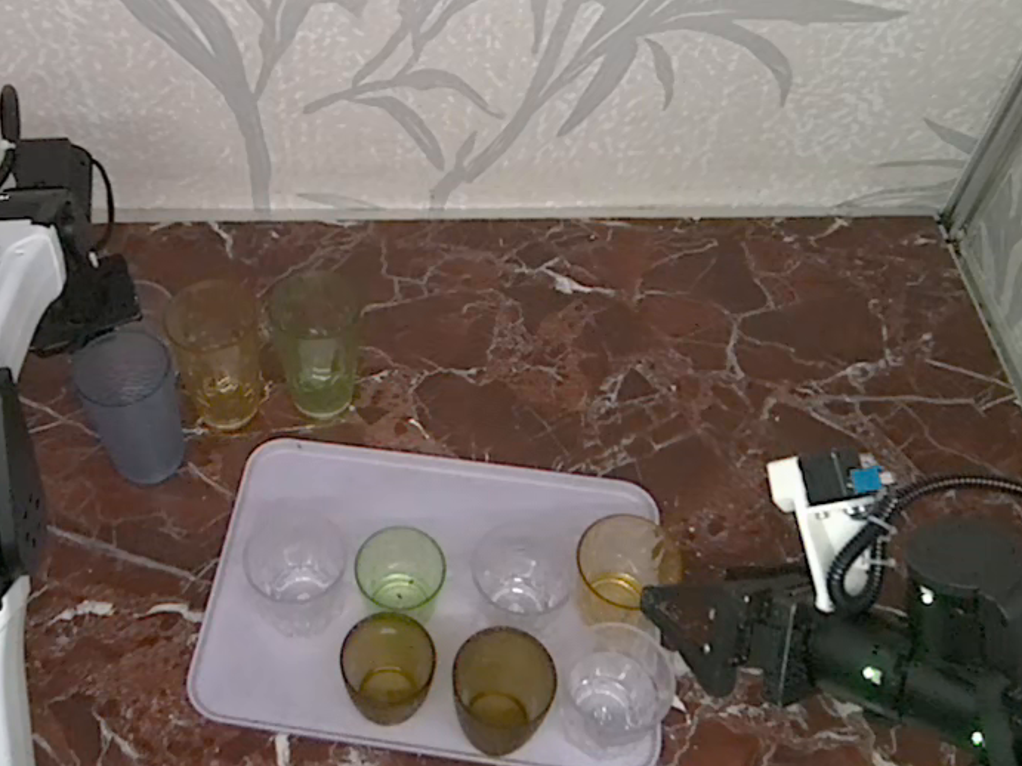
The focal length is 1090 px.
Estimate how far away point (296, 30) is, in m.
1.101
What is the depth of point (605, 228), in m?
1.241
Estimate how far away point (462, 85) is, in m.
1.152
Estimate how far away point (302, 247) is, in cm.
122.4
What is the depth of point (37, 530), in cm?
64.4
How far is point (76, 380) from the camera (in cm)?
92.4
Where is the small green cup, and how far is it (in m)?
(397, 567), 0.930 m
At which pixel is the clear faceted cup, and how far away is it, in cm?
(296, 555), 89.8 cm
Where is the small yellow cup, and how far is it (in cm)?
(611, 571), 92.9 cm
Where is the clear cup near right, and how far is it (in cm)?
(521, 577), 95.5 cm
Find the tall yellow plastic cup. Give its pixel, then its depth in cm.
(225, 360), 99.8 cm
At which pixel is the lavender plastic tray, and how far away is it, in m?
(431, 599), 0.864 m
